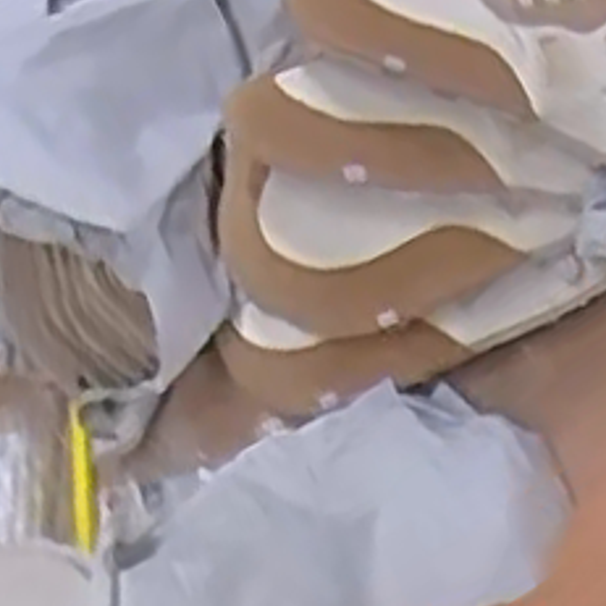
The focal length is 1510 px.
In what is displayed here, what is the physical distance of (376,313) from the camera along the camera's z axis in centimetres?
58.5

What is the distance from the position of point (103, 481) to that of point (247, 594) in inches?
4.12

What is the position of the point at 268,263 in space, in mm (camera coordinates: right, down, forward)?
(-13, -16, 607)

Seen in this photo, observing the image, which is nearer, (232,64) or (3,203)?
(3,203)

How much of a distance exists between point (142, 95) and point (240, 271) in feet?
0.325

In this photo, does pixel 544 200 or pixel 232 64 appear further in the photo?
pixel 232 64

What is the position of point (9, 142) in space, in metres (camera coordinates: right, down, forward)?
(-0.117, -0.064, 0.611)

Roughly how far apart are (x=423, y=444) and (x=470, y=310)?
0.055 m

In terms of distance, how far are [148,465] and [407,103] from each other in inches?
7.14

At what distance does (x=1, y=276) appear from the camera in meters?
0.629

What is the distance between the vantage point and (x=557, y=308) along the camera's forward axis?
0.604m

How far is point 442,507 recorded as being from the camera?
0.563 metres

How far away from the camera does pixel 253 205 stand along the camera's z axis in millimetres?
621

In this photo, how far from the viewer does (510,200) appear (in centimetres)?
57.7

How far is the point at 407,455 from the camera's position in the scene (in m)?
0.578

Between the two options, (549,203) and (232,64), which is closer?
(549,203)

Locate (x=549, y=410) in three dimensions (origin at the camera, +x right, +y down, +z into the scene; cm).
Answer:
(10.2, 4.4, 62.6)

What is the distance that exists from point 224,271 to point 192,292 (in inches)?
0.73

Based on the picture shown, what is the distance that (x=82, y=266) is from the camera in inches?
24.16

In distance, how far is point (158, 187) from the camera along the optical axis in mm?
609

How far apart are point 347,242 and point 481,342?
66 mm
